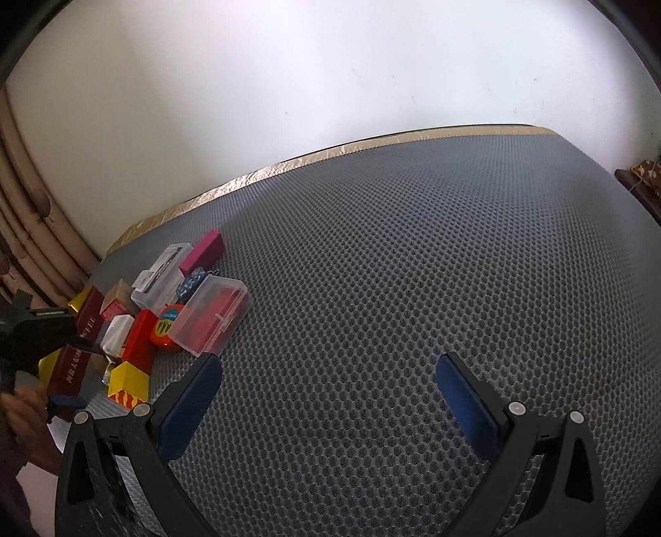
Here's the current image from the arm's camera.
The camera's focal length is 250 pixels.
Which of the point at 467,214 and the point at 214,153 is at the greater distance from the camera?
Options: the point at 467,214 | the point at 214,153
=> the point at 214,153
For this photo, is the point at 267,301 or the point at 251,211 closer to the camera?
Options: the point at 267,301 | the point at 251,211
=> the point at 267,301
Which is closer to where the photo was taken from, the point at 268,333 or the point at 425,212?
Options: the point at 425,212 | the point at 268,333
=> the point at 268,333
distance camera the point at 391,218
Options: 21.6 cm | 32.8 cm | 49.7 cm
=> 21.6 cm
How far do you reckon the point at 467,214 is from the point at 425,212?
Options: 10.6 cm | 6.4 cm | 3.9 cm
=> 3.9 cm
